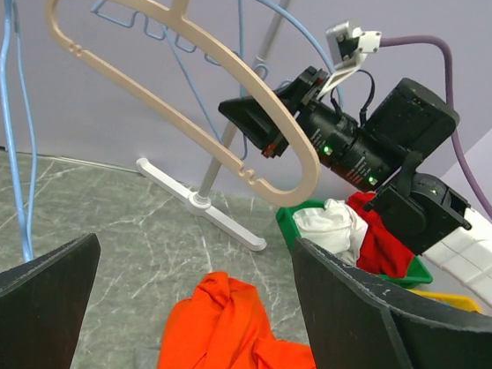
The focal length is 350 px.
Sweeping your eyes across from the right edge, would the grey garment seen at (x=145, y=357) be seen before or after the midpoint? after
Suppose the image is mirrored across its vertical midline. Is the grey garment seen at (x=145, y=357) then right or left of centre? right
